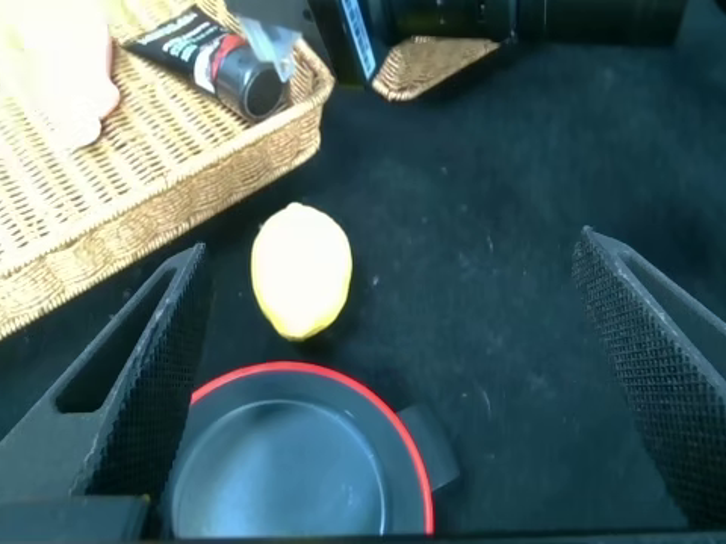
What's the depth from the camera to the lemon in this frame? 0.298 m.
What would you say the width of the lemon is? 0.062 m.
